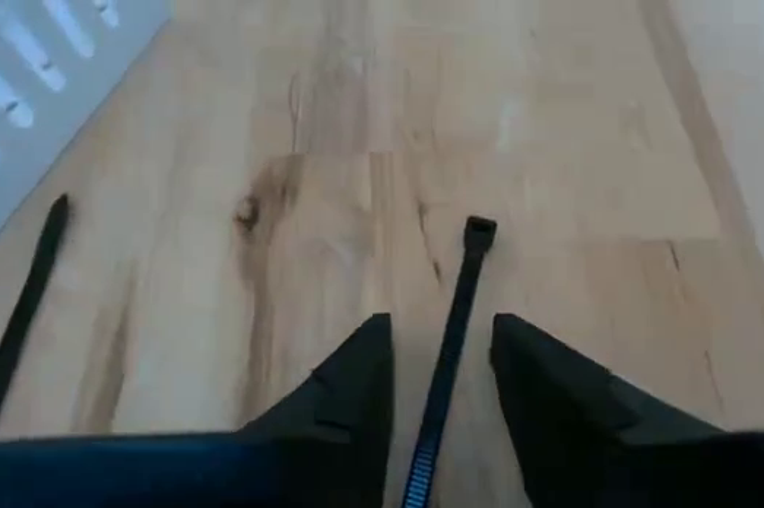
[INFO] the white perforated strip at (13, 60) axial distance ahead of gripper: 38 millimeters.
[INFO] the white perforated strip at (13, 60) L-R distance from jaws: Left by 113 millimeters.
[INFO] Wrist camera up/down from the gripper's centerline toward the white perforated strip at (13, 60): Up.
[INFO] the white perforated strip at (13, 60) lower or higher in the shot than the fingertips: Higher.
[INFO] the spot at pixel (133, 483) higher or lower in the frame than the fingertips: Lower.
